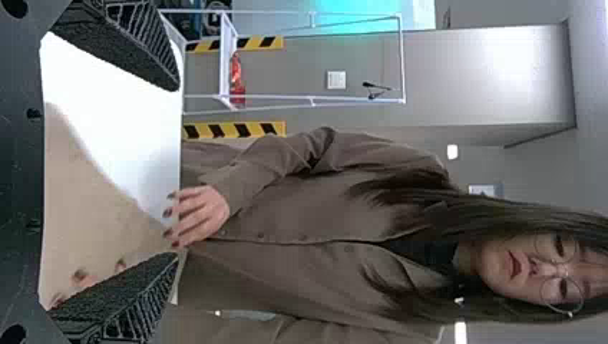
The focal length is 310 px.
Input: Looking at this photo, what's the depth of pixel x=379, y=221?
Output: Relative to the camera, pixel x=379, y=221 sits at a depth of 23.9 in.
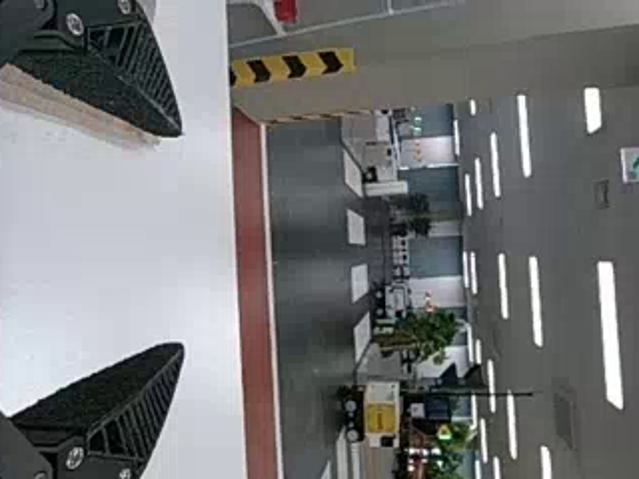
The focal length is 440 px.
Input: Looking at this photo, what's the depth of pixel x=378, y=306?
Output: Relative to the camera, pixel x=378, y=306 sits at a depth of 382.7 in.
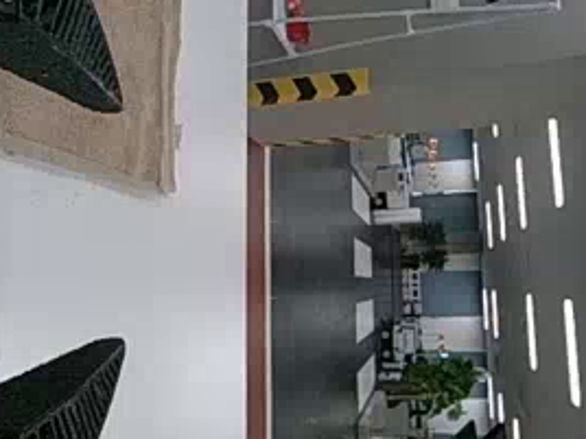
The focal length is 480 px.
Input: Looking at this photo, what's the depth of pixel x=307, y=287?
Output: Relative to the camera, pixel x=307, y=287 sits at a depth of 165.0 in.
